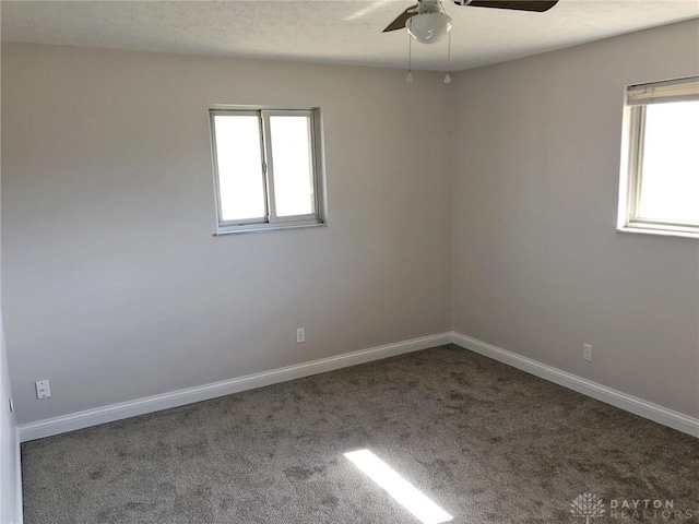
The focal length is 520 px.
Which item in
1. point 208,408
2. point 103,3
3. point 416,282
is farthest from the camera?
point 416,282

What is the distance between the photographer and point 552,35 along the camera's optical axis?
9.94 ft

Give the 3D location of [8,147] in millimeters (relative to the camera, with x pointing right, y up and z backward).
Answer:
(-1905, 637, -2924)

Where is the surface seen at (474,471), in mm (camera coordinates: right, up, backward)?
(648, -1084, -2717)

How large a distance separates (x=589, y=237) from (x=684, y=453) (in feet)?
4.45

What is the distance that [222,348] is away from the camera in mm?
3719

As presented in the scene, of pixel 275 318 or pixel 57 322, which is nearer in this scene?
pixel 57 322

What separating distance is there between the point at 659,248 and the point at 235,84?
111 inches

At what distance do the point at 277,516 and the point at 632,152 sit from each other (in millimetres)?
2858

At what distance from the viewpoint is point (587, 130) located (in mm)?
3332

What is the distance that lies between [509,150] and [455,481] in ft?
7.90

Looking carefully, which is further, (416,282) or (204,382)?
(416,282)

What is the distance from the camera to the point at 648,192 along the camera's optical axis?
3176 mm

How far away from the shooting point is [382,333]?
4.36 meters

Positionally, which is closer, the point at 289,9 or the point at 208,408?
the point at 289,9

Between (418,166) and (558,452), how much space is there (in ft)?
7.85

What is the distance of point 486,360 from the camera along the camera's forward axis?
4.25m

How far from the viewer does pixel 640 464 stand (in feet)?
8.89

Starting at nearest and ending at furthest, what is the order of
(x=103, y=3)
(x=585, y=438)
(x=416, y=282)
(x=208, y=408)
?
1. (x=103, y=3)
2. (x=585, y=438)
3. (x=208, y=408)
4. (x=416, y=282)

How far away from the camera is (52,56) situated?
2973mm

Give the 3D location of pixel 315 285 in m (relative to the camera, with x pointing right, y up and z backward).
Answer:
(-0.26, -0.18, -4.00)

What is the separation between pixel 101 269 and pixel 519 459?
8.83 ft

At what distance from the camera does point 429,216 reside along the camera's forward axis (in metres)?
4.42
